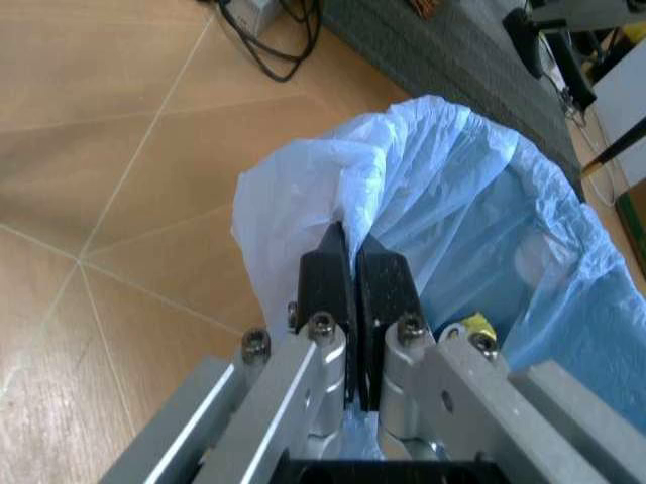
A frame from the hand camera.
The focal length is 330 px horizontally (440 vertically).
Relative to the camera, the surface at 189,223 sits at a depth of 431 millimeters.
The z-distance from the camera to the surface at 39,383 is 307 millimeters.
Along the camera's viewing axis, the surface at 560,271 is 198 millimeters out.
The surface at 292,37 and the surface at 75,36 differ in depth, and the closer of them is the surface at 75,36.
